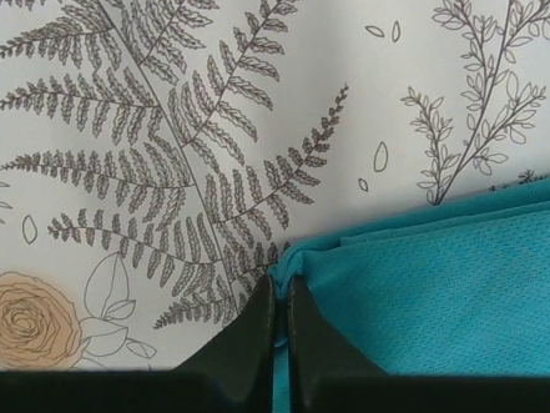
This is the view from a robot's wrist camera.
Operator: the depth at the spot at pixel (46, 190) (cm)?
Robot: The camera is 14.8cm from the spot at pixel (46, 190).
Operator: From where this photo was taken, how far away is the spot at pixel (307, 64) (cm)?
Robot: That's 13.3cm.
Operator: Distance of the spot at pixel (464, 227) from the lens (cm)?
Robot: Around 13.5cm.
Operator: What's the distance from my viewpoint to the spot at pixel (152, 154) (cm)?
Robot: 14.3cm or so.
Operator: Camera distance of the spot at pixel (51, 211) (cm)?
Robot: Around 15.0cm.
Operator: depth of the spot at pixel (296, 232)
(in cm)
Robot: About 14.9cm.
Operator: Tell me the distance between the camera and the spot at pixel (539, 114). (in cm)
Robot: 13.4cm from the camera.
